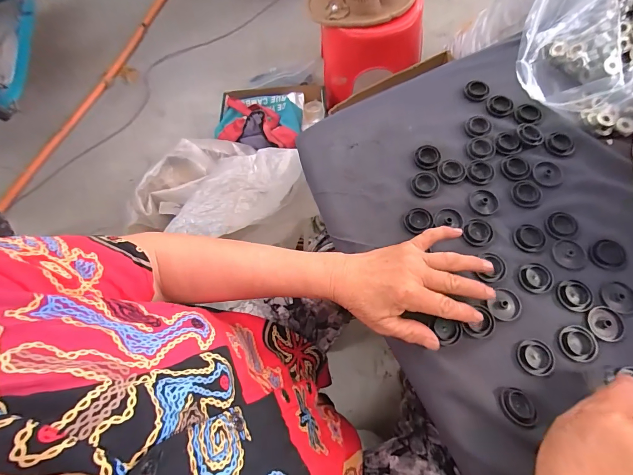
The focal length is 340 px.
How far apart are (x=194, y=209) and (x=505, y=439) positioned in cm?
50.7

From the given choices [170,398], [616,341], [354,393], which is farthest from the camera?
[354,393]

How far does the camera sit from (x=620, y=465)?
237 millimetres

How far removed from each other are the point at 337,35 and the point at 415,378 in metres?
0.86

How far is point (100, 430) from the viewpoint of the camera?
0.609 ft

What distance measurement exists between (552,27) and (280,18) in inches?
41.87

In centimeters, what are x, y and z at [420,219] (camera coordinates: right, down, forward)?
(12.3, -2.2, 40.1)

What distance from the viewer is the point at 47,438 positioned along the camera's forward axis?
15.8 centimetres

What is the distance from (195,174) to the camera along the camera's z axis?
67.2cm

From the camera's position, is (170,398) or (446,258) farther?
(446,258)

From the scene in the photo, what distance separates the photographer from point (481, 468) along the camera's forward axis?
1.039 feet

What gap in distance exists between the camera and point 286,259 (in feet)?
1.21

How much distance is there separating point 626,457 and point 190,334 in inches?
13.27

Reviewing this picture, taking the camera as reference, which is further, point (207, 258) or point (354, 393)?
point (354, 393)

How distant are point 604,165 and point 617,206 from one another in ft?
0.18

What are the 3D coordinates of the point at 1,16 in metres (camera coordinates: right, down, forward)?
(-0.862, -0.605, 0.941)

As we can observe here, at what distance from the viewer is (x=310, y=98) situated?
103.2 centimetres

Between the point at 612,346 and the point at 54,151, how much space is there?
1404 millimetres

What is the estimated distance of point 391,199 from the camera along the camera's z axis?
1.372ft

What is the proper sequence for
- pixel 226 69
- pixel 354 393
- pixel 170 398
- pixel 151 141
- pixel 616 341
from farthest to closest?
pixel 226 69 > pixel 151 141 > pixel 354 393 > pixel 616 341 > pixel 170 398

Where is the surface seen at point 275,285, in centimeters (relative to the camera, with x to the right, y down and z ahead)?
(-4.3, 5.1, 36.6)

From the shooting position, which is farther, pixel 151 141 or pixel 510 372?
pixel 151 141

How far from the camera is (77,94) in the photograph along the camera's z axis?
1256mm
